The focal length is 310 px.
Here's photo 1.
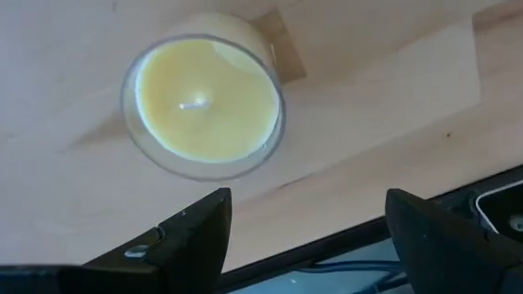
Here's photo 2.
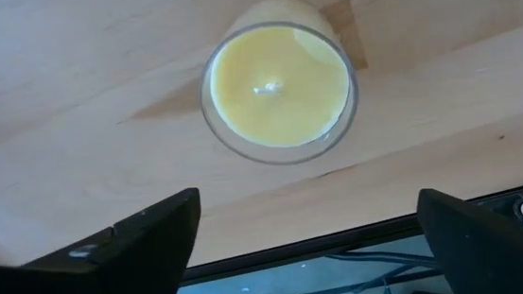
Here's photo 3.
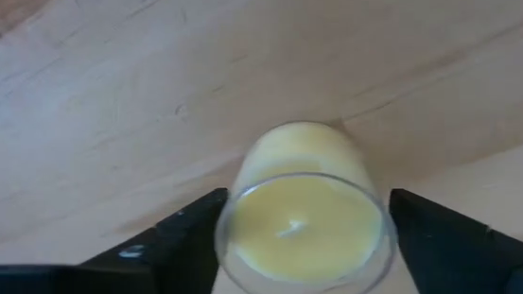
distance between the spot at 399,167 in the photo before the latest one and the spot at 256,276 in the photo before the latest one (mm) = 138
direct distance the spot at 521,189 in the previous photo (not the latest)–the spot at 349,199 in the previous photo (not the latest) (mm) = 94
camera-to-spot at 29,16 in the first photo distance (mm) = 122
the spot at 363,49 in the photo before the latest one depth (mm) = 127
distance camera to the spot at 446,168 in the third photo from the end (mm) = 161
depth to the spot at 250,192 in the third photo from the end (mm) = 170
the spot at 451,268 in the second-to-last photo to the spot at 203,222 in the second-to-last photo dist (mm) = 151
